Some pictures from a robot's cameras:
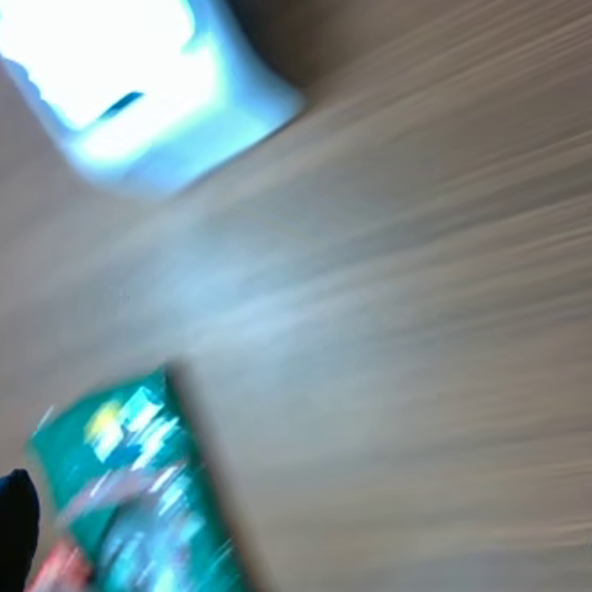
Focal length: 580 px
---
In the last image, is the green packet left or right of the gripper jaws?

left

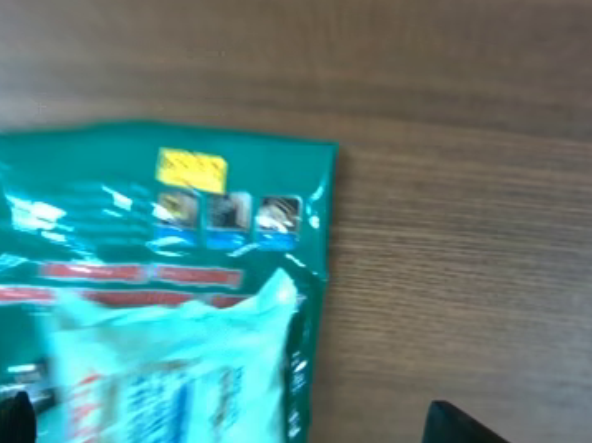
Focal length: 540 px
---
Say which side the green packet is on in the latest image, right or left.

left

